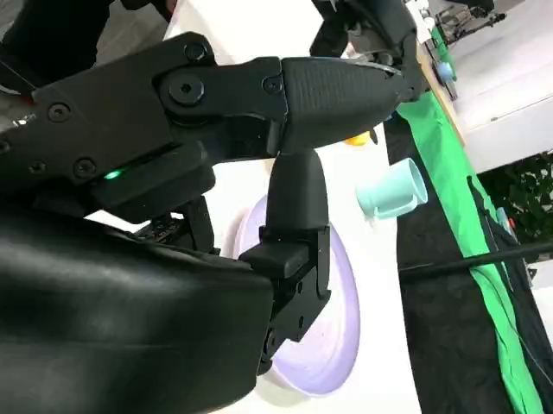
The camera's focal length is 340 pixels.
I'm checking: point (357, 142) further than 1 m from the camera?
no
